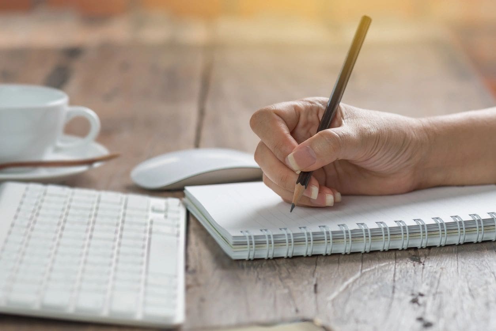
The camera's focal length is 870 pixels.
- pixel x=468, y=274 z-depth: 0.524 metres
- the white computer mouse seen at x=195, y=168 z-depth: 0.646 metres
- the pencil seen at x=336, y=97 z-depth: 0.587 metres
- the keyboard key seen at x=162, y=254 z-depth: 0.520 metres
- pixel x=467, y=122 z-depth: 0.649 metres
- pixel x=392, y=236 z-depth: 0.545 metres
